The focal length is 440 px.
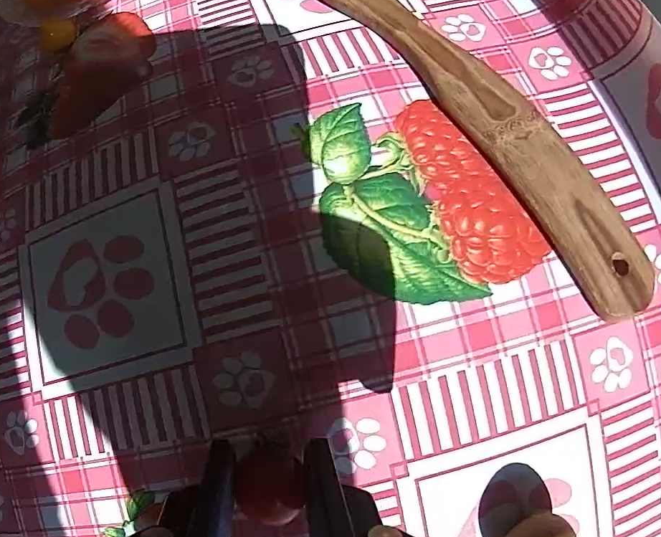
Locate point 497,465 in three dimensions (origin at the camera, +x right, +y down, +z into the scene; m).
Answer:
(0.056, 0.060, 0.125)

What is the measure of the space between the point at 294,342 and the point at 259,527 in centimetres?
6.1

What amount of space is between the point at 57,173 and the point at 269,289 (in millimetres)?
112

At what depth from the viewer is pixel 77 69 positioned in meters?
0.182

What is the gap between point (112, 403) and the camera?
13.5 centimetres

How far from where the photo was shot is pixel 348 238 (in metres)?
0.146

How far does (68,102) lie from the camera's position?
6.92 inches

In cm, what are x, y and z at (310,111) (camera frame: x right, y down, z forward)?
(-0.6, -6.0, 16.2)

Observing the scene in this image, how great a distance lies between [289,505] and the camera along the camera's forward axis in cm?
10.2

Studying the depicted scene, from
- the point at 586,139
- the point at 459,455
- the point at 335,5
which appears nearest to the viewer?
the point at 459,455

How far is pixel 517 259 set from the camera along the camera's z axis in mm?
142

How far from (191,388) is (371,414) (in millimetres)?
59

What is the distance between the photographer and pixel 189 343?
0.456 feet

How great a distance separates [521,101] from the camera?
15.0 cm

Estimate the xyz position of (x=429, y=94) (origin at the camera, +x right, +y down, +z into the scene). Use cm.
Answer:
(4.0, -6.9, 16.2)

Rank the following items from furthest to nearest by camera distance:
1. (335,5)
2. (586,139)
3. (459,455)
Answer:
1. (335,5)
2. (586,139)
3. (459,455)

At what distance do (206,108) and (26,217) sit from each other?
9.1cm

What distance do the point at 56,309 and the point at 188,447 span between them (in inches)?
3.00

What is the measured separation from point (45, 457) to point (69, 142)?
13.6 centimetres

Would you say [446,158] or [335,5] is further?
[335,5]

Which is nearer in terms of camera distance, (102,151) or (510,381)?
(510,381)

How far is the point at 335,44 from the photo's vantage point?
0.562 ft

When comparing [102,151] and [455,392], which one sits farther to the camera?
[102,151]
